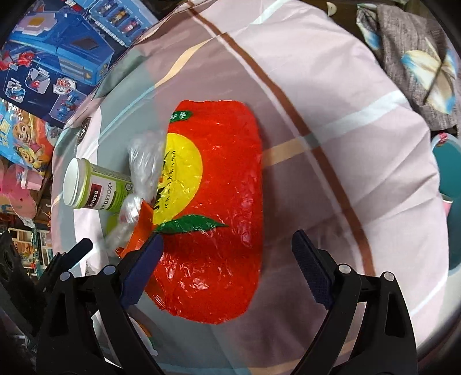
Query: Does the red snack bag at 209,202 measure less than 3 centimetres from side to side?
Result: No.
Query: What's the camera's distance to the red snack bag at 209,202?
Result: 11.3 centimetres.
